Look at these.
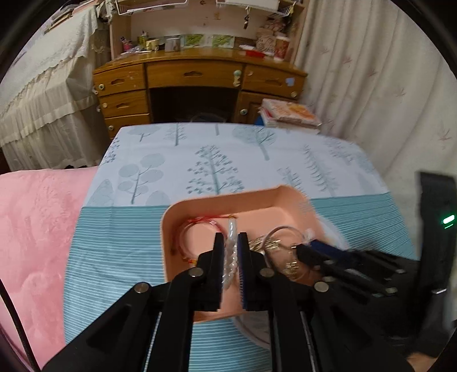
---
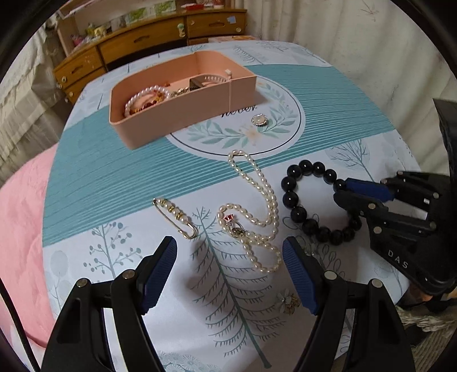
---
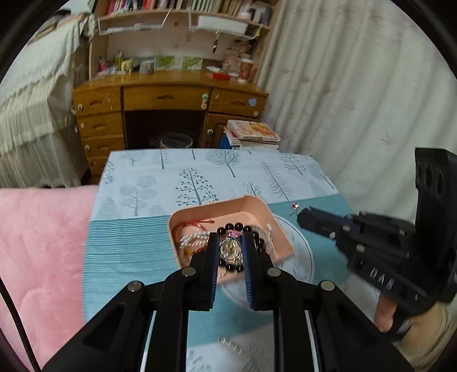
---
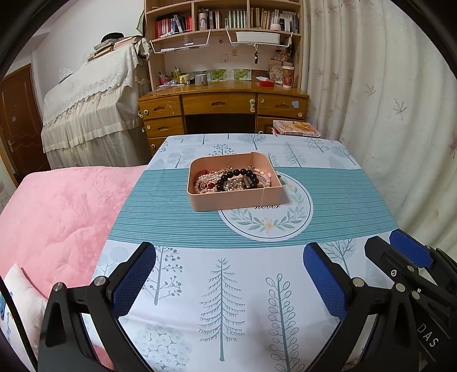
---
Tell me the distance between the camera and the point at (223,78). 1.350 m
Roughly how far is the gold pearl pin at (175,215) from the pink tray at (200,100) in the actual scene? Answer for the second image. 0.127 m
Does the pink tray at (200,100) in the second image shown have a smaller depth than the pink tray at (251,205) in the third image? yes
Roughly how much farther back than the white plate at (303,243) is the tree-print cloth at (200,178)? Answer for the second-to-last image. 0.064 m
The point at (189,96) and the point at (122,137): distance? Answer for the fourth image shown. 0.601 m
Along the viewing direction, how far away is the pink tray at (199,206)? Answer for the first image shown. 0.206 m
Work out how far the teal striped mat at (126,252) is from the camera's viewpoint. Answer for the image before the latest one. 0.245 m
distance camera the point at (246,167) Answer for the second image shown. 0.177 m
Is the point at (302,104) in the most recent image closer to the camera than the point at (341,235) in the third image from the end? no
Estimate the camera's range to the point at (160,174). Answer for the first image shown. 0.268 m
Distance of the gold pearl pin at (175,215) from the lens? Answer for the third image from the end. 0.152 m
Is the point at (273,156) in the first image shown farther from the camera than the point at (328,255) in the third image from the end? yes
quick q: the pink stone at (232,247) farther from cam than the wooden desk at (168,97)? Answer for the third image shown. no
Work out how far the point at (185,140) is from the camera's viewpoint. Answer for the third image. 1.260 m
